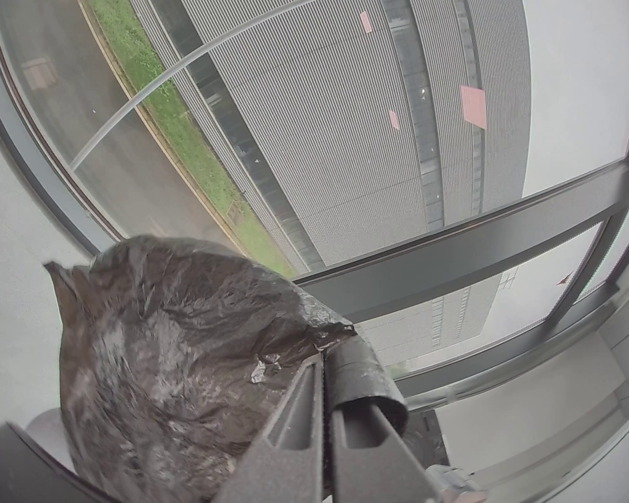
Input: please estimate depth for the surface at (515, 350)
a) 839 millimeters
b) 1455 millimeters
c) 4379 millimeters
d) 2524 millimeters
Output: b)
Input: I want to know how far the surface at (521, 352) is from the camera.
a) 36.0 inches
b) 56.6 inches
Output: b)
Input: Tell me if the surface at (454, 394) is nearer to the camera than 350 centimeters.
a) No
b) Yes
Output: b)
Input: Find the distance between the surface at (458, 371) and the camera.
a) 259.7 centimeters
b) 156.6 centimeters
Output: b)
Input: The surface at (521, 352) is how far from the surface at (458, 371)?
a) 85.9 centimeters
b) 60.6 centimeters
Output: b)
